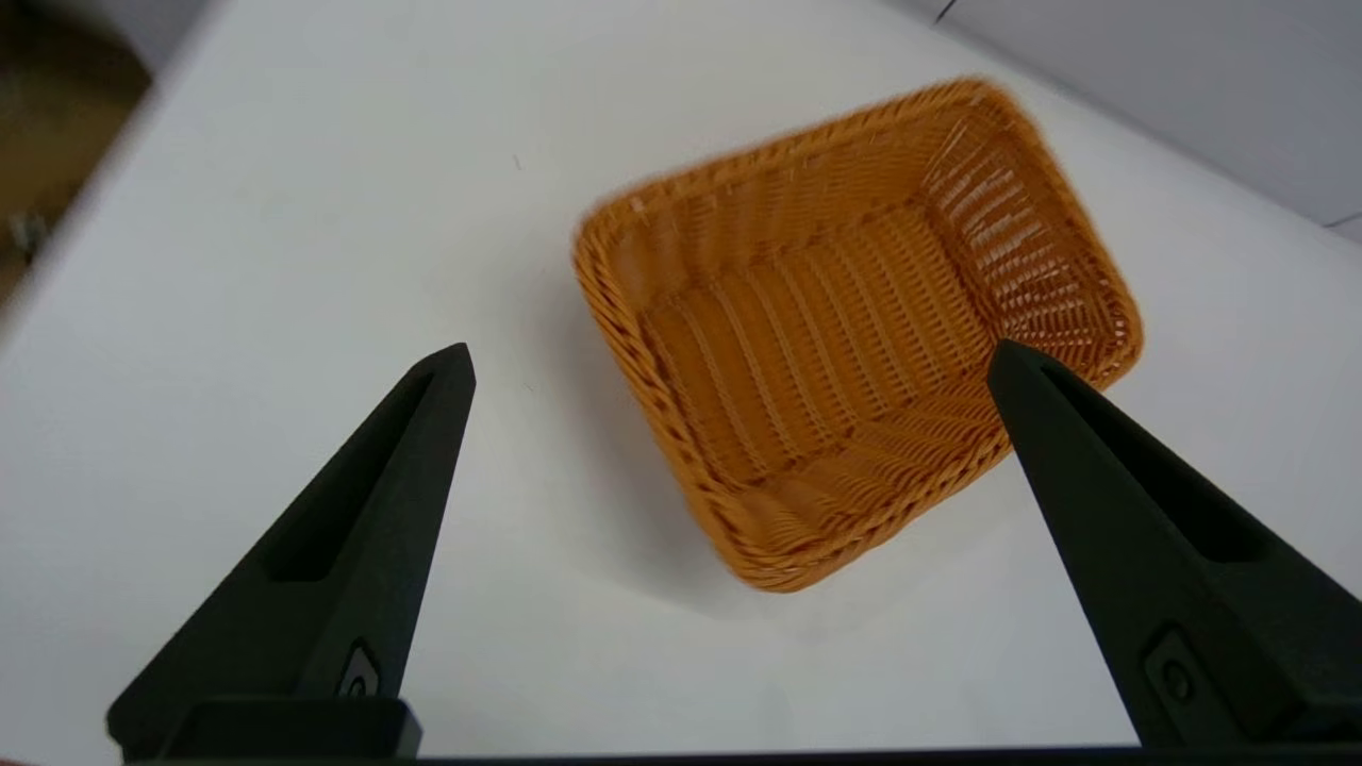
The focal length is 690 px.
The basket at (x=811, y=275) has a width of 19.3 cm.
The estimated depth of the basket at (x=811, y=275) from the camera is 43.1 cm.
